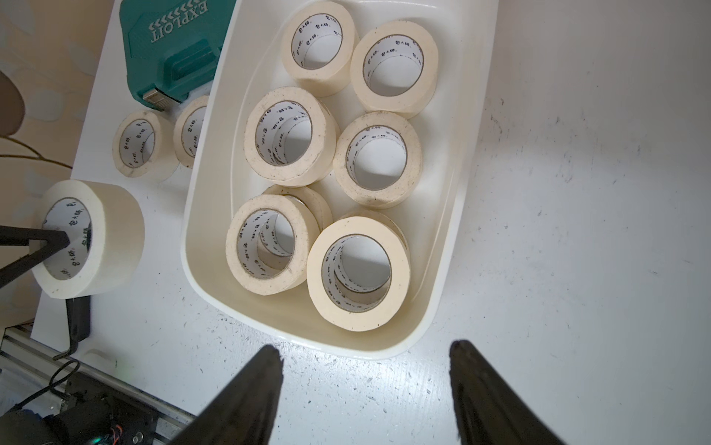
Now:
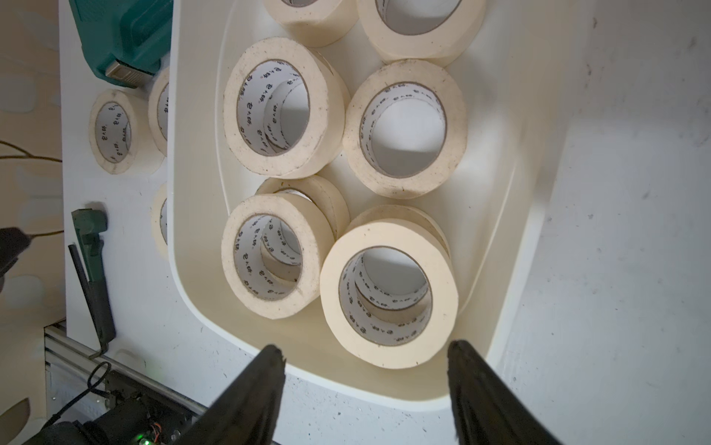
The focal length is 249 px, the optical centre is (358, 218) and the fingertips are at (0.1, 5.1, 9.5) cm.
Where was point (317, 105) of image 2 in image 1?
[317, 133]
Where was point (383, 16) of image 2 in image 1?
[367, 82]
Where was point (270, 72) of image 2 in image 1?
[284, 109]
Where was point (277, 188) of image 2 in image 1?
[278, 193]
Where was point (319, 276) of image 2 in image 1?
[307, 258]
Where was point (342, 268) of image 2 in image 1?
[326, 251]
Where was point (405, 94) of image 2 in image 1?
[380, 134]
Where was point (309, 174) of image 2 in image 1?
[305, 183]
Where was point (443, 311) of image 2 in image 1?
[399, 282]
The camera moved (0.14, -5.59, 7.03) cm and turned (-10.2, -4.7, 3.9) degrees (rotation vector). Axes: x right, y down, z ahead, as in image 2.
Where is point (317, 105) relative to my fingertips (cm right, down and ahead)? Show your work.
Same point in image 1: (317, 133)
Lens distortion: small
With the camera's turn undone = (317, 133) rotated by (10.2, 4.7, -3.9) degrees = (328, 84)
Shift in y = 84 - 105 = -21 px
Pixels from centre = 84 - 218 = -134 px
Depth = (focal length * move down - pixels from centre * move ahead) / shift = (249 * (-5.59) - (-134) * 7.03) / (-21) = (-1391.91 - (-942.02)) / (-21) = -449.89 / (-21) = 21.4 cm
Right of the camera: about -3.5 cm
Down from the camera: about -9.0 cm
From the fingertips = (right, down, depth) - fingertips = (-3.5, -9.0, 21.4) - (0.1, 5.1, 9.5) = (-3.6, -14.1, 11.9) cm
If I closed now, would that point be between the fingertips? no
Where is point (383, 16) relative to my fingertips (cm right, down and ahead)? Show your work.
Same point in image 1: (367, 82)
Lens distortion: small
With the camera's turn undone = (367, 82) rotated by (10.2, 4.7, -3.9) degrees = (378, 15)
Shift in x = 378 - 383 = -5 px, too small to triangulate
Estimated depth: about 23.5 cm
Right of the camera: about 2.3 cm
Down from the camera: about -17.7 cm
From the fingertips = (right, down, depth) - fingertips = (2.3, -17.7, 23.5) - (0.1, 5.1, 9.5) = (2.2, -22.8, 14.0) cm
If I closed now, would that point be between the fingertips? no
